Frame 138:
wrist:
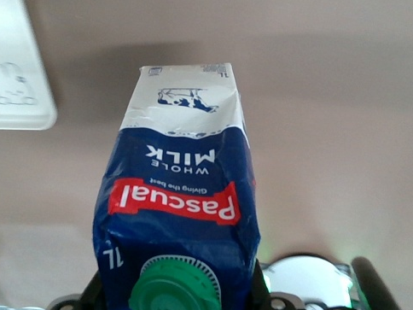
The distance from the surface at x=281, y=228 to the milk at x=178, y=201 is 49.8 centimetres.
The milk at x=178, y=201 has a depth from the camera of 13.5 centimetres.
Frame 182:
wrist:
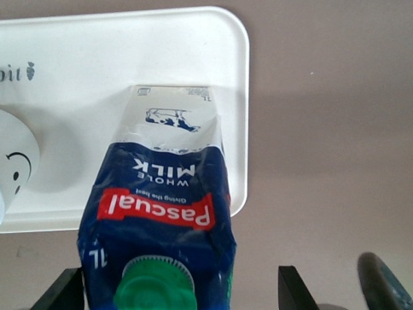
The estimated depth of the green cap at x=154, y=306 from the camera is 12.4 centimetres.
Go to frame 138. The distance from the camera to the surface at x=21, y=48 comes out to 41.9 centimetres.
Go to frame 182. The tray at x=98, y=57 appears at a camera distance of 28.8 centimetres.
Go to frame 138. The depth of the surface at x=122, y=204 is 12.9 centimetres.
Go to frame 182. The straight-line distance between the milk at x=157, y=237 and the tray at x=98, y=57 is 21.1 centimetres.
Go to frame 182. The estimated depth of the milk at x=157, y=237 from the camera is 13.1 centimetres.
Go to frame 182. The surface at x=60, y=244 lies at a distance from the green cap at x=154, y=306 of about 32.2 centimetres.
